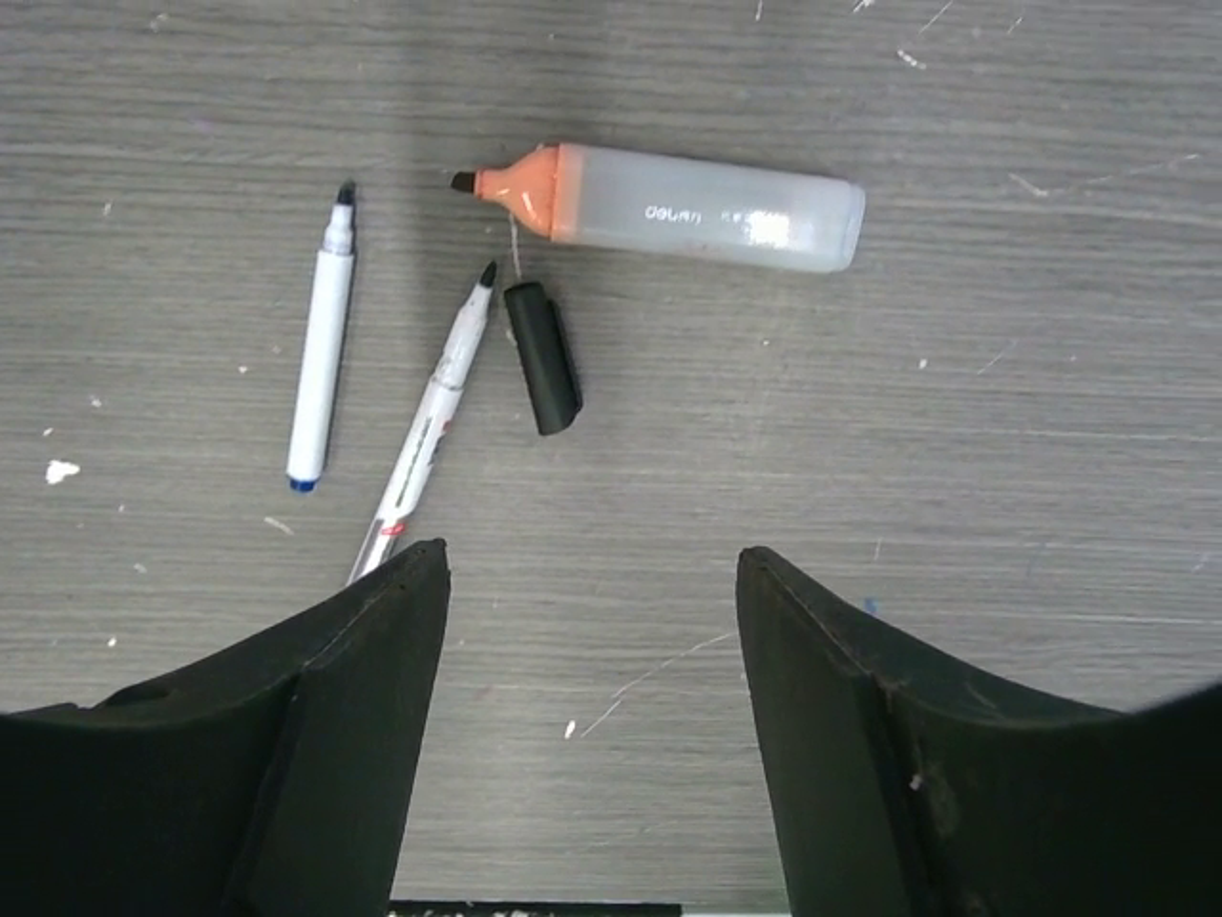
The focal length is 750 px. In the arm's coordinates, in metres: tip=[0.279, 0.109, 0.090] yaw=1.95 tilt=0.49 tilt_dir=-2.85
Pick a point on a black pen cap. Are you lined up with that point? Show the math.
Black pen cap: pixel (545, 354)
Where the gripper would land: (581, 426)
Error right in the picture ~ -0.010 m
Error up in the picture ~ 0.024 m
Picture right, in the arm's axes = (cos(yaw), sin(yaw)) = (cos(1.95), sin(1.95)) = (-0.370, 0.929)
Picture up, in the arm's axes = (-sin(yaw), cos(yaw)) = (-0.929, -0.370)
Move = error right * picture right + error up * picture up = -0.010 * (-0.370, 0.929) + 0.024 * (-0.929, -0.370) = (-0.019, -0.018) m
Goal = tip + move = (0.279, 0.109) + (-0.019, -0.018) = (0.260, 0.091) m
Distance to move = sqrt((-0.019)**2 + (-0.018)**2) = 0.026 m
Lined up (within 0.02 m)? 0.026 >= 0.02, so no
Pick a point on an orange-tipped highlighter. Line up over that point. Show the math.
Orange-tipped highlighter: pixel (579, 195)
Where the gripper would land: (581, 426)
Error right in the picture ~ 0.000 m
Error up in the picture ~ 0.065 m
Picture right, in the arm's axes = (cos(yaw), sin(yaw)) = (cos(1.95), sin(1.95)) = (-0.370, 0.929)
Picture up, in the arm's axes = (-sin(yaw), cos(yaw)) = (-0.929, -0.370)
Move = error right * picture right + error up * picture up = 0.000 * (-0.370, 0.929) + 0.065 * (-0.929, -0.370) = (-0.060, -0.024) m
Goal = tip + move = (0.279, 0.109) + (-0.060, -0.024) = (0.219, 0.085) m
Distance to move = sqrt((-0.060)**2 + (-0.024)**2) = 0.065 m
Lined up before the move (within 0.02 m)? 0.065 >= 0.02, so no
